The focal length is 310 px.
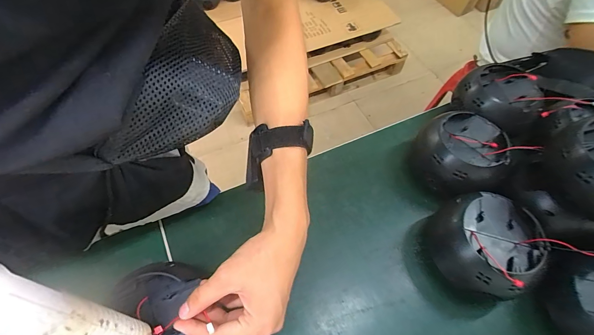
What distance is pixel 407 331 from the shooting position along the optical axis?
39.4cm

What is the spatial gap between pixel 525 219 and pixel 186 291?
41.2 cm

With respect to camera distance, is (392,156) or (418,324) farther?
(392,156)

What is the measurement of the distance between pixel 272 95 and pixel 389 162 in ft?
0.91

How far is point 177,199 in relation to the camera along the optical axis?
1.281 feet

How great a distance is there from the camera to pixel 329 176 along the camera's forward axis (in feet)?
1.71

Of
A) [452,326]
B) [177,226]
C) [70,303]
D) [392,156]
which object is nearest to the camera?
[70,303]

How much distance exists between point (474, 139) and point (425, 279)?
0.677 ft

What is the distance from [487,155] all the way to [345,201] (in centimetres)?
20.9

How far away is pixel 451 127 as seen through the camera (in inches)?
18.37

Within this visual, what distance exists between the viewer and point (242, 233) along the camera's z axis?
0.44 meters

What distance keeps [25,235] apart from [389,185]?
45.1 cm

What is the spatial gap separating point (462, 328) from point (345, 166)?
0.27 m

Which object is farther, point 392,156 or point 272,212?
point 392,156

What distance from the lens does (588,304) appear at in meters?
0.34

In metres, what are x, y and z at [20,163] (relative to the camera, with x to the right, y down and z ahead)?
(-0.172, -0.003, 0.196)

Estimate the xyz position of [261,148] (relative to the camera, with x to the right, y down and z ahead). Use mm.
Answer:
(-36, -19, 317)

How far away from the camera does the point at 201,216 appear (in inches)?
18.23

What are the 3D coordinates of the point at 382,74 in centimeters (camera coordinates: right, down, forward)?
(45.8, -49.6, 167.8)

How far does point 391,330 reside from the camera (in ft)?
1.29

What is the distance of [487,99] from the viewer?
1.584ft

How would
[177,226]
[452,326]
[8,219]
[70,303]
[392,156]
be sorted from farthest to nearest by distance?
[392,156], [177,226], [452,326], [8,219], [70,303]
